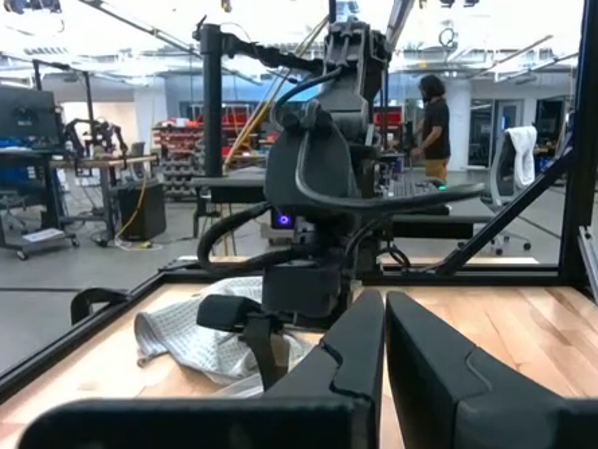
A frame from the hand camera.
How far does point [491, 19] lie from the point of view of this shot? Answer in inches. 167.0
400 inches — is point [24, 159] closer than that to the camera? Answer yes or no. Yes.
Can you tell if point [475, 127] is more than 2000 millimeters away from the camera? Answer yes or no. Yes.
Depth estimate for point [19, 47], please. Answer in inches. 198.2
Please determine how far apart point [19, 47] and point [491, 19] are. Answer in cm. 501.2
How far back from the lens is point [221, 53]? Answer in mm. 1145
